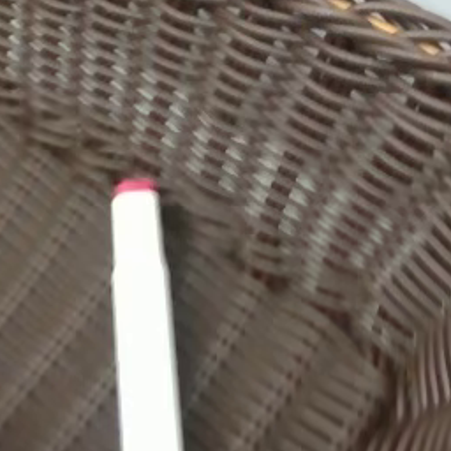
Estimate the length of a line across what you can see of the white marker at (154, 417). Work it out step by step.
Real span ≈ 1.7 cm
Endpoints: (118, 420), (179, 416)
Apparent span = √((179 − 118)² + (420 − 416)²) = 61 px
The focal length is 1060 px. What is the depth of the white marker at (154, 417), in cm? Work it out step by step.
Depth = focal length × real span ÷ apparent span = 1060 × 1.7 ÷ 61 = 29.5 cm
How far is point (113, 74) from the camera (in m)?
0.30
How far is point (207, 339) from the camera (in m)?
0.31
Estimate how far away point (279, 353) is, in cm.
30.9
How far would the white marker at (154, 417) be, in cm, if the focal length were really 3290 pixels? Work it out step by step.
Depth = focal length × real span ÷ apparent span = 3290 × 1.7 ÷ 61 = 91.7 cm
